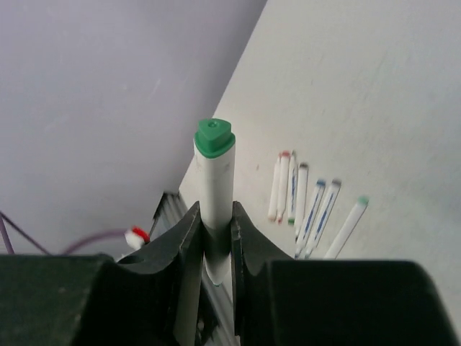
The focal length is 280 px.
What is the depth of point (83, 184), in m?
0.71
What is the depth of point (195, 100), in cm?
72.1
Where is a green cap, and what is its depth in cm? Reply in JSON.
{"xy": [215, 138], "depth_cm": 8.4}
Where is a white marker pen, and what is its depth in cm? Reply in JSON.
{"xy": [285, 154], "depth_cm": 45.3}
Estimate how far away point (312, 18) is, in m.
0.48
